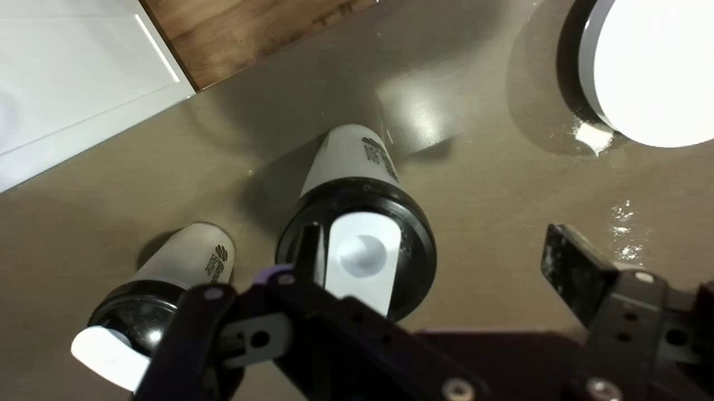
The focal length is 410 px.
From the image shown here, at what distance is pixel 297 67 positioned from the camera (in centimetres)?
37.4

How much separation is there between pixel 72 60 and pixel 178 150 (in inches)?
21.33

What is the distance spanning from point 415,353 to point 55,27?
95.4cm

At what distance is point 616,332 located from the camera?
8.6 cm

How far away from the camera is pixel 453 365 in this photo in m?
0.074

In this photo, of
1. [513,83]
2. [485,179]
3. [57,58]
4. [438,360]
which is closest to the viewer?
[438,360]

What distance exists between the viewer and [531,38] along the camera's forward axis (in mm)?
370

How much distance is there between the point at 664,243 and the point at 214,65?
1231mm

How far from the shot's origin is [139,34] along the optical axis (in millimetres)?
1041

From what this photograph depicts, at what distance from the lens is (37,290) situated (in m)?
0.471

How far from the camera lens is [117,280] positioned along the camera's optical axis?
0.467 meters

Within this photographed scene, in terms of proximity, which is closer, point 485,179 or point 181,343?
point 181,343

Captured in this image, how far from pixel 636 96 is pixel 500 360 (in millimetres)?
334

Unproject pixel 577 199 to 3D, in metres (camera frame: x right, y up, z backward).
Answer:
(0.237, 0.002, -0.444)

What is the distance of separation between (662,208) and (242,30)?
1166mm

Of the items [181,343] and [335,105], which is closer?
[181,343]

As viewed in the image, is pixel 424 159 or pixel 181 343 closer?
pixel 181 343

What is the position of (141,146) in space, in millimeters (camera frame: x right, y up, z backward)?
(-214, 54, -402)

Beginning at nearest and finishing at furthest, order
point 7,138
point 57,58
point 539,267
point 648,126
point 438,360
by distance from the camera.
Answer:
point 438,360
point 648,126
point 539,267
point 7,138
point 57,58

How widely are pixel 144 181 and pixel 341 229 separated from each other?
11.92 inches

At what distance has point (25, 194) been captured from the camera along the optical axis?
42.1 cm

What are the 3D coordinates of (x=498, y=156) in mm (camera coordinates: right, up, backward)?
(142, 46, -419)

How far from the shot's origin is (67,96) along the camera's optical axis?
0.703 m
